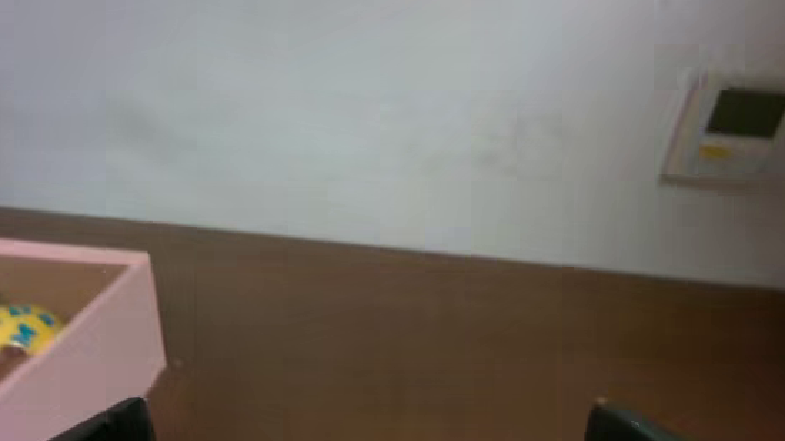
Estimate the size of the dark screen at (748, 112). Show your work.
Real span ≈ 7.8 cm
Edge pixels: (714, 109), (784, 116)
Span in the image = √((784 − 714)² + (116 − 109)²) = 70 px
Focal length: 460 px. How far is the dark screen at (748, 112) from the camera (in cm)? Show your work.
Depth = focal length × real span ÷ span in the image = 460 × 7.8 ÷ 70 = 51.3 cm
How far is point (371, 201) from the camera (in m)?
0.620
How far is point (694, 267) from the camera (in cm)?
62.5
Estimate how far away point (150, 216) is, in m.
0.653
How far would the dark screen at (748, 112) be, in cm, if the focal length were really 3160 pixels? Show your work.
Depth = focal length × real span ÷ span in the image = 3160 × 7.8 ÷ 70 = 352.1 cm
